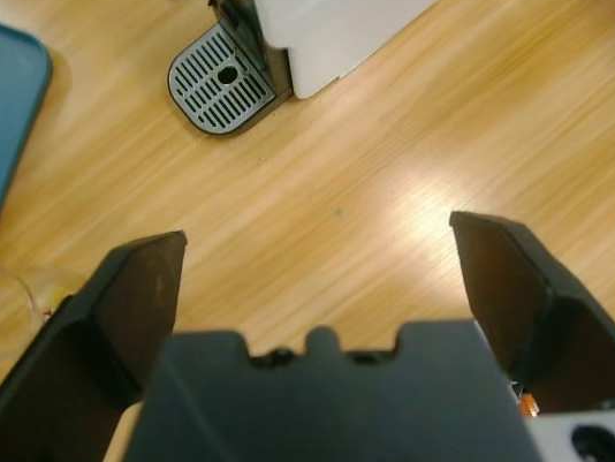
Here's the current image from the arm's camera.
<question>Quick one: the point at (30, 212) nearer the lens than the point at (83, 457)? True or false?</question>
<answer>False.</answer>
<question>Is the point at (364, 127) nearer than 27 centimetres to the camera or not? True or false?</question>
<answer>False.</answer>
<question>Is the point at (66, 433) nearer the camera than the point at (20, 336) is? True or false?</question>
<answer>True.</answer>
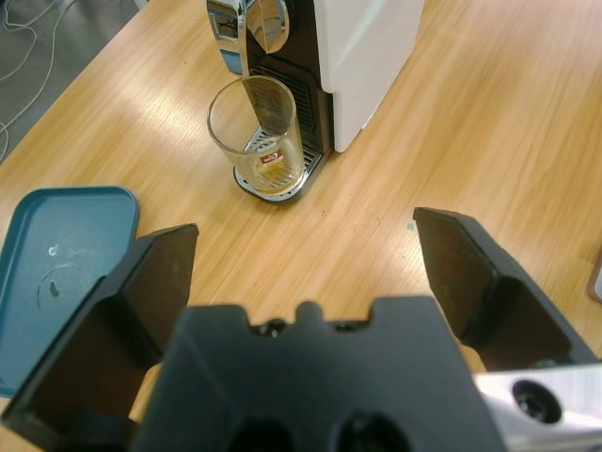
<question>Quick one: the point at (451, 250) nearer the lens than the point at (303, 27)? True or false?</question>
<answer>True.</answer>
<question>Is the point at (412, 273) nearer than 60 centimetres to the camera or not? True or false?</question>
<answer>True.</answer>
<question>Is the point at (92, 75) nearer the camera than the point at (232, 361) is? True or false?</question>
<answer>False.</answer>
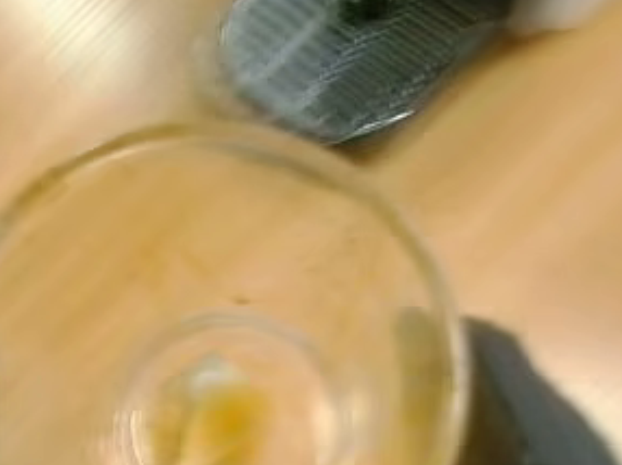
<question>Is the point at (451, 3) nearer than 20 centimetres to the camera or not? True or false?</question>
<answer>False.</answer>
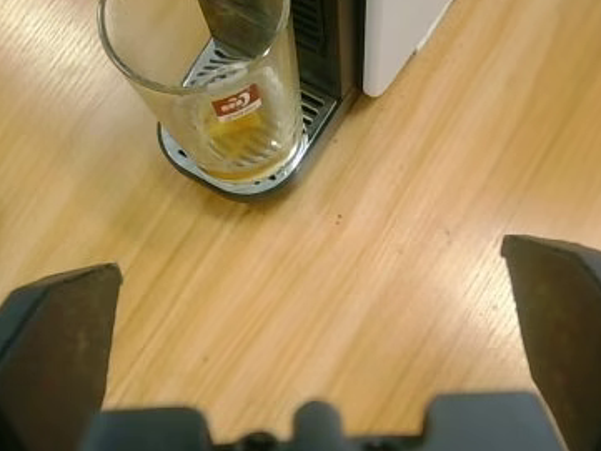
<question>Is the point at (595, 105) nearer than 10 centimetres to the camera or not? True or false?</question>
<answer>False.</answer>
